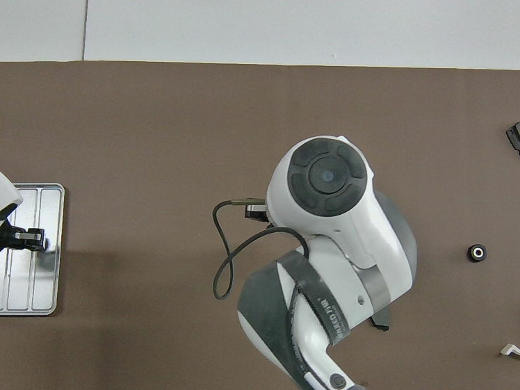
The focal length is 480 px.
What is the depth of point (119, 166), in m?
0.896
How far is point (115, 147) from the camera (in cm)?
90.1
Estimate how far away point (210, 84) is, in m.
0.924
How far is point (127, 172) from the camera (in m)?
0.896
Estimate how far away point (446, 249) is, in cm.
88.6
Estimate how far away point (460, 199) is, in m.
0.894
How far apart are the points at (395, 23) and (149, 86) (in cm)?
50.2
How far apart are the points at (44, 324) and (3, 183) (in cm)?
30.8
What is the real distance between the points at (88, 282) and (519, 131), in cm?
85.1
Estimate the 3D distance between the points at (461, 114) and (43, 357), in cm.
90.1
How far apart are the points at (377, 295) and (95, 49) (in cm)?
79.5
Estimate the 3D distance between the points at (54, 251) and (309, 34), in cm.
63.9
